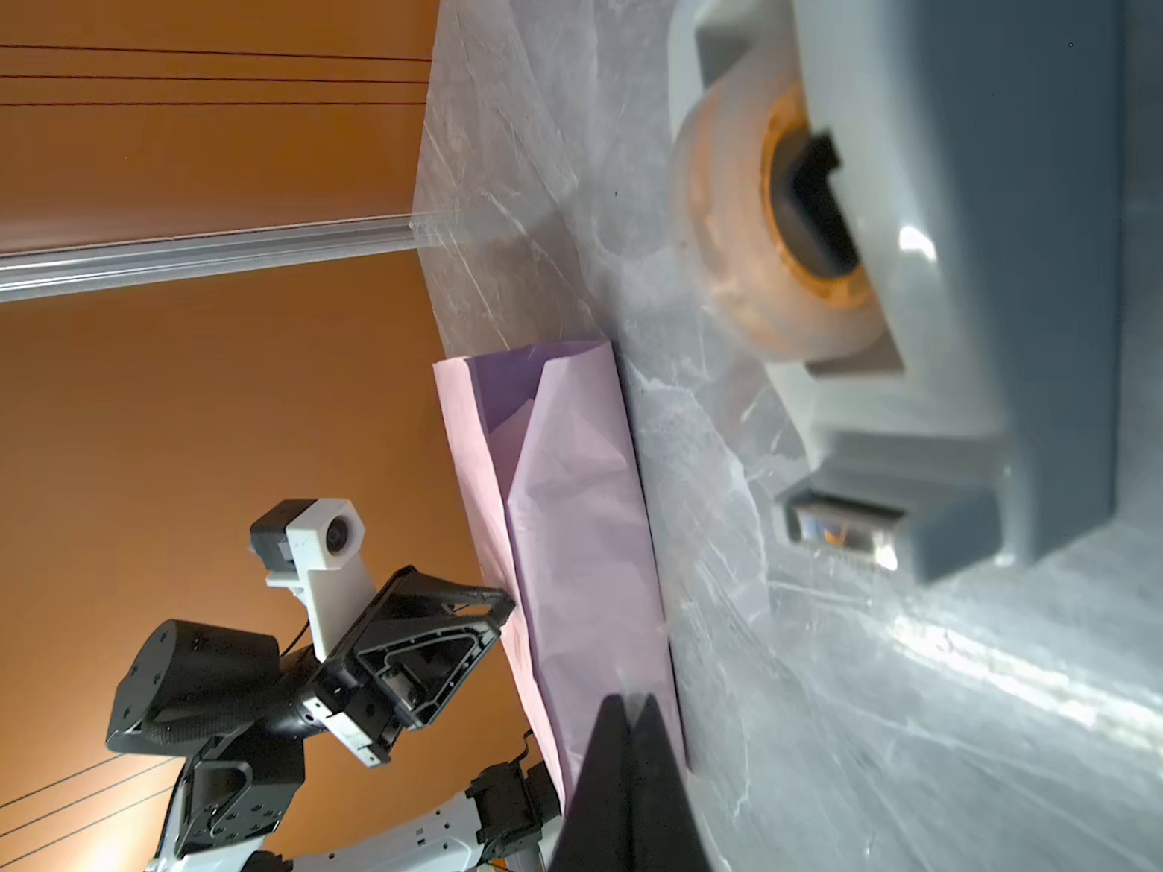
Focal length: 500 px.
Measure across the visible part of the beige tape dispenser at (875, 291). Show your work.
Actual span ≈ 7.2 cm
Endpoints: (700, 291), (1120, 291)
Span in pixels = 1120 − 700 = 420 px
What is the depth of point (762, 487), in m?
0.186
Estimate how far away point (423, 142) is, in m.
0.564
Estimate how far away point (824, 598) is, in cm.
17.2
